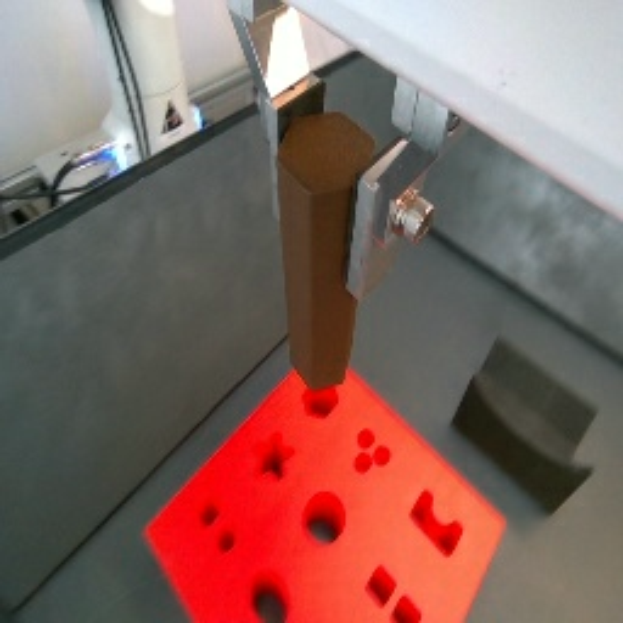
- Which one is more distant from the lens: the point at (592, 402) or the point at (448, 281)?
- the point at (448, 281)
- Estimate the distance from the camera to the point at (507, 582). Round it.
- about 37 cm
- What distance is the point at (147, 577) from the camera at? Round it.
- about 36 cm
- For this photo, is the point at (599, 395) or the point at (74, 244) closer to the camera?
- the point at (74, 244)
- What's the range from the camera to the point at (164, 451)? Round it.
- about 41 cm
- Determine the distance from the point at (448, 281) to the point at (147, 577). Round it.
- about 49 cm
